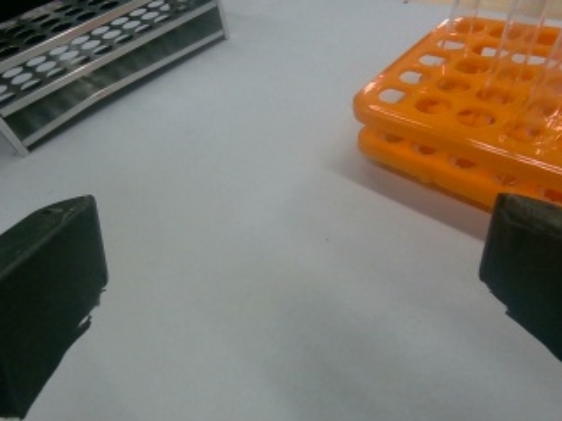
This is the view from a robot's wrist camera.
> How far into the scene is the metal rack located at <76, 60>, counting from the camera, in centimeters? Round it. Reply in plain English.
The metal rack located at <76, 60> sits 33cm from the camera.
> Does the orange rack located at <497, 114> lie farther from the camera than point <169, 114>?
no
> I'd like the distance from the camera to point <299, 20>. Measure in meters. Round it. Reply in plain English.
Seen from the camera, point <299, 20> lies at a depth of 0.42m.
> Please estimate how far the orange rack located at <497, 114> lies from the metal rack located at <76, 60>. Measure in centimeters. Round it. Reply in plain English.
Taking depth into account, the orange rack located at <497, 114> and the metal rack located at <76, 60> are 33cm apart.
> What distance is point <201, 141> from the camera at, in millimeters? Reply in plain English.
Relative to the camera, point <201, 141> sits at a depth of 291mm.
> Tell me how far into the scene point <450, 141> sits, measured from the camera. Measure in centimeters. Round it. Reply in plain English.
Point <450, 141> is at a depth of 19cm.
